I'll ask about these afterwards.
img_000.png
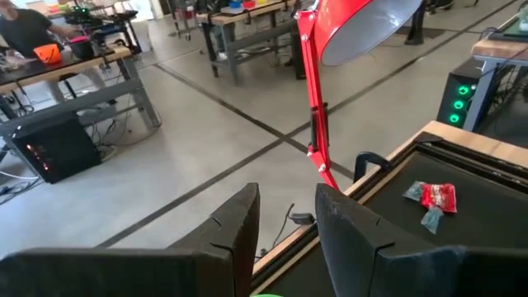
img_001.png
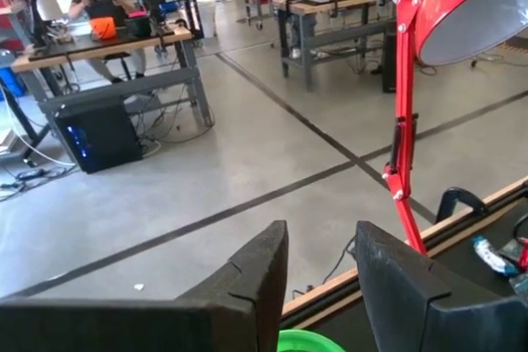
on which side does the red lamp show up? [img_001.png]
right
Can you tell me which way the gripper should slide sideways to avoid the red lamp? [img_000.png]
left
